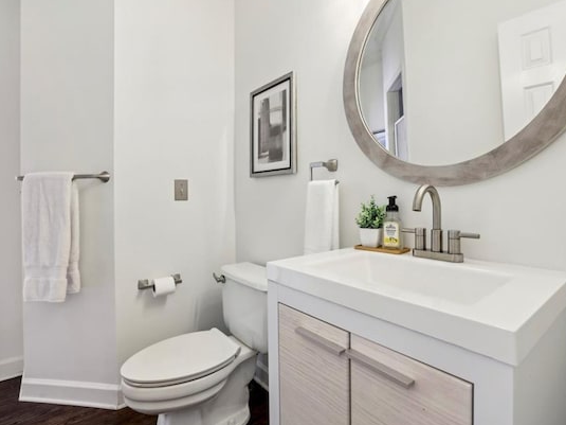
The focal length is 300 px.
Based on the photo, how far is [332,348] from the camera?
73 cm

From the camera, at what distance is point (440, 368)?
0.55 m

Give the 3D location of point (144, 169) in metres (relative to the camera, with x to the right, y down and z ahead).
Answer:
(-0.74, -0.23, 1.64)

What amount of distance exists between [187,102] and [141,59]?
304 millimetres

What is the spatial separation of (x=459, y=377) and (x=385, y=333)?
15 centimetres

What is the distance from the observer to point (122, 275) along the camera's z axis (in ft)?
5.12

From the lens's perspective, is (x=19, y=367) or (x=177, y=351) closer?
(x=177, y=351)

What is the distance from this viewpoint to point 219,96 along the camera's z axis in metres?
1.93

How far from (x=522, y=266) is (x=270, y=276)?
2.38 ft

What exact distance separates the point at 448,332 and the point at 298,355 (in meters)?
0.45

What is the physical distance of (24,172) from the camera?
1.59 m

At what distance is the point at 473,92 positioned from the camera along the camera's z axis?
95cm

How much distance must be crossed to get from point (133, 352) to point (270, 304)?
108cm

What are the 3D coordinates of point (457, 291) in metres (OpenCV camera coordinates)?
(0.50, 0.23, 0.85)

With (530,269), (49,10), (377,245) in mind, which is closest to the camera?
(530,269)

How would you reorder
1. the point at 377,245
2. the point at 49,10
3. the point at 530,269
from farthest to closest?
the point at 49,10 → the point at 377,245 → the point at 530,269

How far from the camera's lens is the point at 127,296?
158cm

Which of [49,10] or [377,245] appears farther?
[49,10]

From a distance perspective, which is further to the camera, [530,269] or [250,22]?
[250,22]

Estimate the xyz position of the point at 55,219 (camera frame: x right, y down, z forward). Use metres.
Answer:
(-1.11, 0.04, 1.49)

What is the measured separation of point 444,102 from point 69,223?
67.5 inches

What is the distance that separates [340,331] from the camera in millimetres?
730

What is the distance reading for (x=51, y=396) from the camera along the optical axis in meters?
1.60
